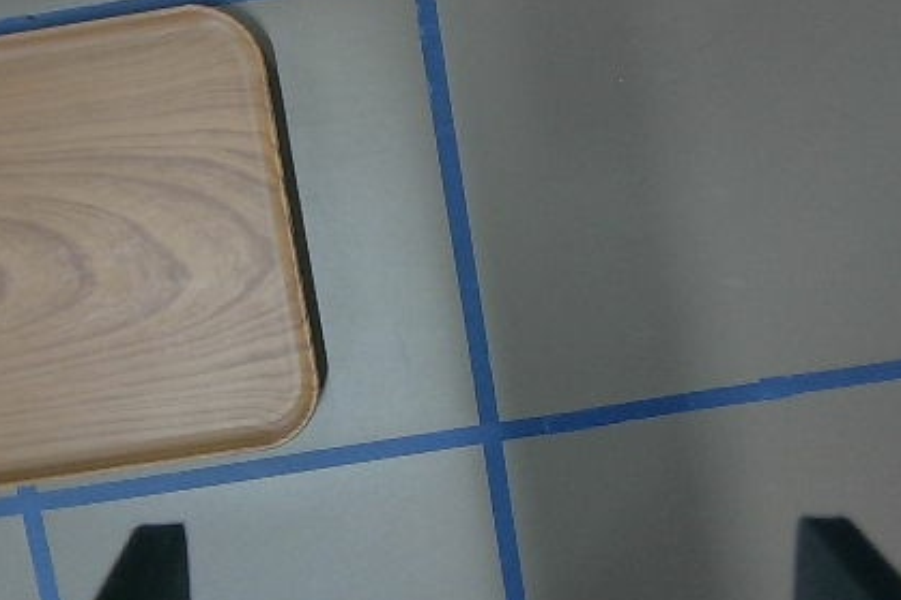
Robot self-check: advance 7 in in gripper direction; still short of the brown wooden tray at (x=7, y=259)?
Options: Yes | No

Yes

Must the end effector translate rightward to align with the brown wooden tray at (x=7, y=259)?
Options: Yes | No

No

